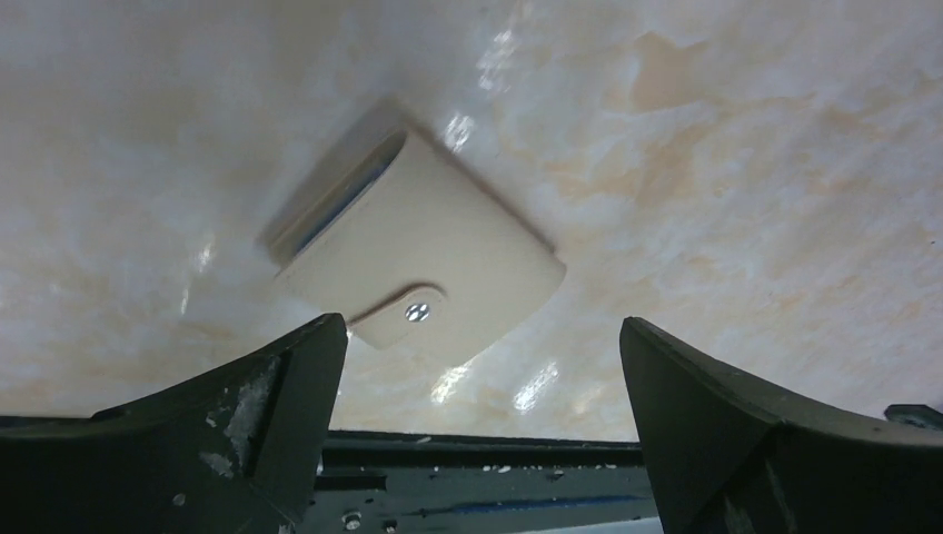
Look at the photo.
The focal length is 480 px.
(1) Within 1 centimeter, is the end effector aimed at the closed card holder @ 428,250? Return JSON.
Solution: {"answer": false}
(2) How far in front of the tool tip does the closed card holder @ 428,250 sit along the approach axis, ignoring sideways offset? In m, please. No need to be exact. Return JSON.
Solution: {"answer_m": 0.04}
